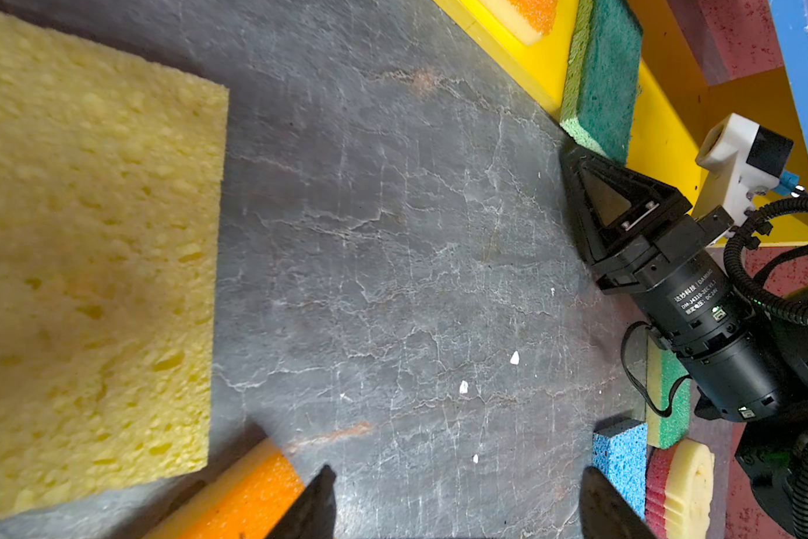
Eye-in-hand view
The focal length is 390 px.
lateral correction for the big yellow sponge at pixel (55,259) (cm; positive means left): 10.7
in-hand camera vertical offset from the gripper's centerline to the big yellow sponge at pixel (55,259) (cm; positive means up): 4.2
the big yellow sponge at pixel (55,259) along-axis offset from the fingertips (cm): 3.5
